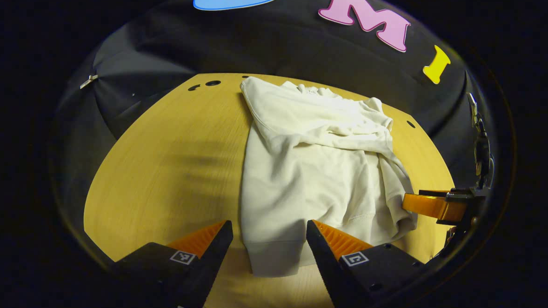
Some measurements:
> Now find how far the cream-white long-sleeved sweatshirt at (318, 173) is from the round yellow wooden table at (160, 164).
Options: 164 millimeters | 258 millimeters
258 millimeters
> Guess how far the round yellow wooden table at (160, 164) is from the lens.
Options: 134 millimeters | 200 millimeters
200 millimeters
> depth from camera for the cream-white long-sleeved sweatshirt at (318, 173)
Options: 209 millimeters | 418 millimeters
209 millimeters
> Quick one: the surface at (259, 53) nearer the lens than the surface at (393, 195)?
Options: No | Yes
No
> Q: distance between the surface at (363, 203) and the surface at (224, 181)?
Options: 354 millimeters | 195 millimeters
195 millimeters
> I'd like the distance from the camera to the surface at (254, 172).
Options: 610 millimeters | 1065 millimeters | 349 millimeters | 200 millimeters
200 millimeters
